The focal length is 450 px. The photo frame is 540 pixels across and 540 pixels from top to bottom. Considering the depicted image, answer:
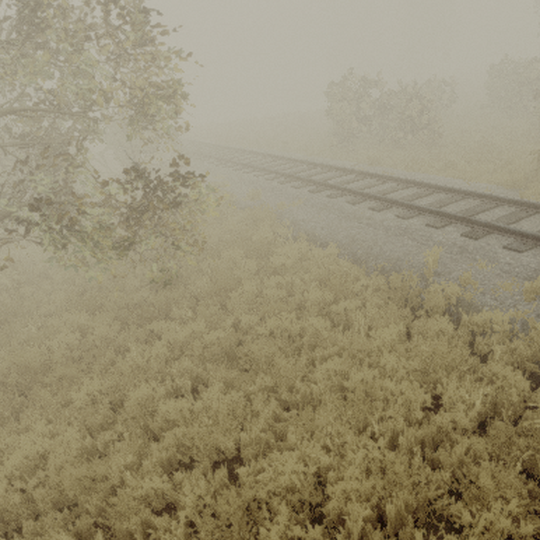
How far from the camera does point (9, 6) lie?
8337 millimetres

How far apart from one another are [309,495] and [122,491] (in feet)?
6.84

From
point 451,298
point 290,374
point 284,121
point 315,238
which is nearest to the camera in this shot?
point 290,374

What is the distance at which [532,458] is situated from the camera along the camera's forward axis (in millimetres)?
4279

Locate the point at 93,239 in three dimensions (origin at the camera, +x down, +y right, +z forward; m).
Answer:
(-0.46, -2.77, 7.75)

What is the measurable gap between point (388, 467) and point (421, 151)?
16.8 metres

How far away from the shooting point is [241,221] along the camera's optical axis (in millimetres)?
13893

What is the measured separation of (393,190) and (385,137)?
8.49 meters

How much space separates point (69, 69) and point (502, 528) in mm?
9342

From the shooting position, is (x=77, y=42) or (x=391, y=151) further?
(x=391, y=151)

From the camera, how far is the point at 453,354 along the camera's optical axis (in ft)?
19.3

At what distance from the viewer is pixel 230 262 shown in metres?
10.6

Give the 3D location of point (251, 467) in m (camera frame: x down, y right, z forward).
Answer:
(2.26, -0.19, 5.04)

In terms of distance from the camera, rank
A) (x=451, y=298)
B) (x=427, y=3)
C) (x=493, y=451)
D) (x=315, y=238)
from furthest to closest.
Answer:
1. (x=427, y=3)
2. (x=315, y=238)
3. (x=451, y=298)
4. (x=493, y=451)

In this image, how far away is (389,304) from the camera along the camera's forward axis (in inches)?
302

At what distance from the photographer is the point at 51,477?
5.31 metres

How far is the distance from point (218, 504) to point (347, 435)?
1558 millimetres

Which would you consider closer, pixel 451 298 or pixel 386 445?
pixel 386 445

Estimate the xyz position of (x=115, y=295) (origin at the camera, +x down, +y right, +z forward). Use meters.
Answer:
(0.50, -2.76, 8.73)

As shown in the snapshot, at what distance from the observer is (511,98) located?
2260cm

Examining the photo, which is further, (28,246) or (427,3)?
(427,3)

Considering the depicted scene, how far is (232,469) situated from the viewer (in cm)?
538
